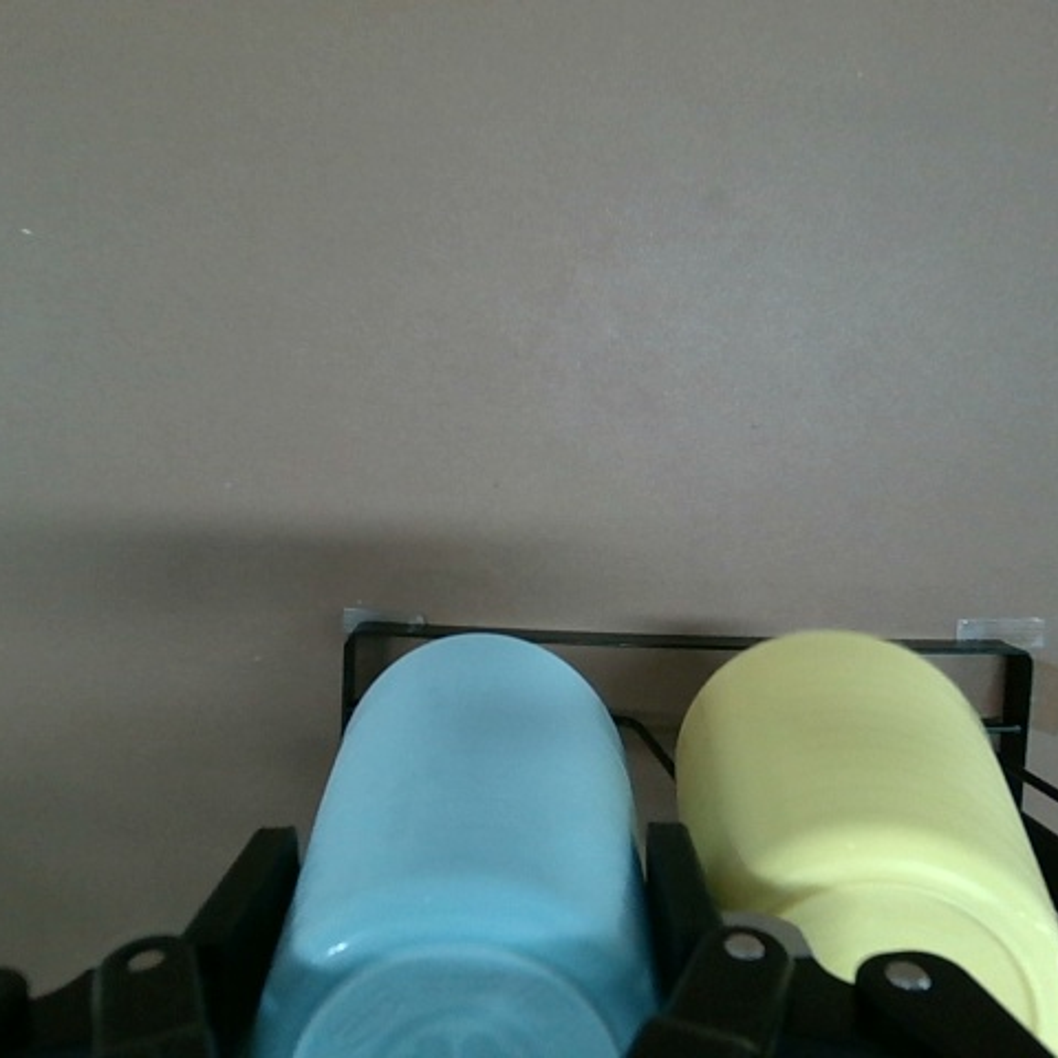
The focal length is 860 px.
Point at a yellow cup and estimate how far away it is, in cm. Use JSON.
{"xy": [860, 816], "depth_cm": 15.9}
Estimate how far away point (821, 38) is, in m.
0.270
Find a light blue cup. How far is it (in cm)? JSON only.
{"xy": [466, 849], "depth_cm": 12.1}
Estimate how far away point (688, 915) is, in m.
0.124
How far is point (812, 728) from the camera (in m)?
0.183
